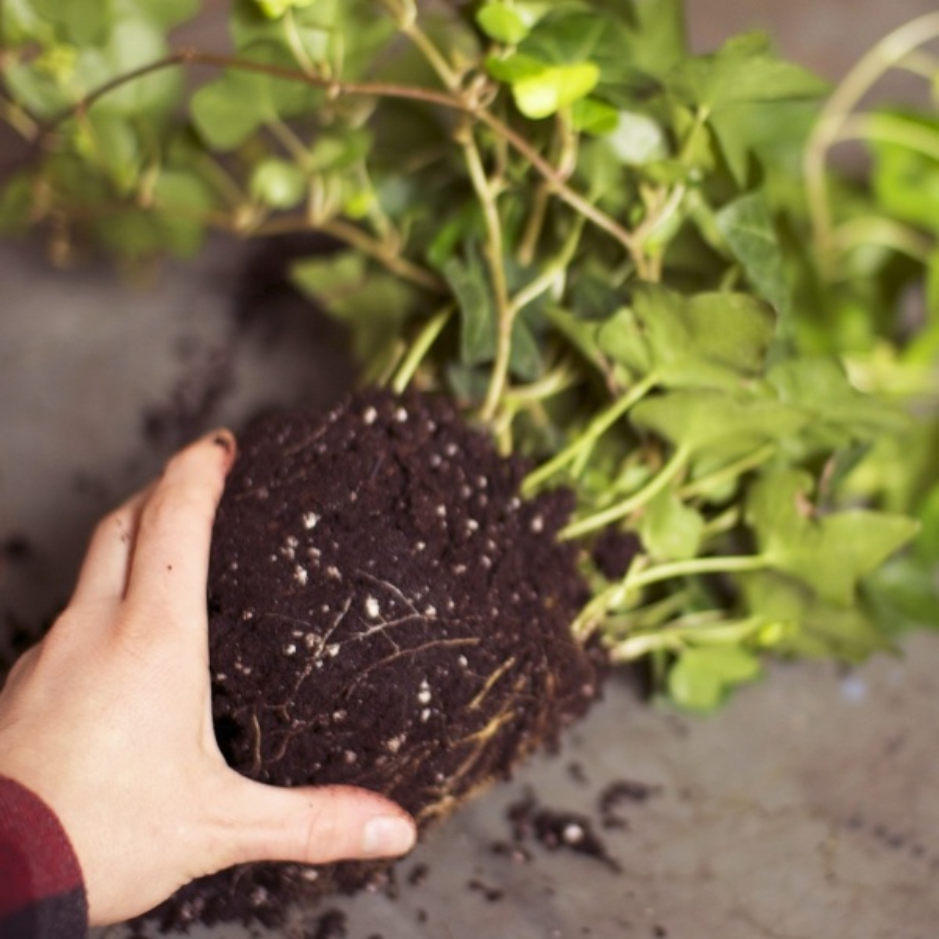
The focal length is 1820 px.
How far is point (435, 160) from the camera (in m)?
0.761
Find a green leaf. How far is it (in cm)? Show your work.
Pixel: (717, 420)
Edge pixels: (633, 415), (805, 423)
Size in pixels = sqrt((805 - 633)^2 + (423 - 415)^2) = 172 px
Physical size: about 6.2 cm
Distance = focal length * physical size / size in pixels = 1820 * 6.2 / 172 = 65.6 cm
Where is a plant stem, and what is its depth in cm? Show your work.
Pixel: (373, 91)
Edge pixels: (105, 82), (636, 241)
Size in pixels = sqrt((636 - 105)^2 + (241 - 82)^2) = 554 px
Physical size: about 19.4 cm
Distance = focal length * physical size / size in pixels = 1820 * 19.4 / 554 = 63.7 cm
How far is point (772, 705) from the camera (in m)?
0.770
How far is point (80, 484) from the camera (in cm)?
80.8
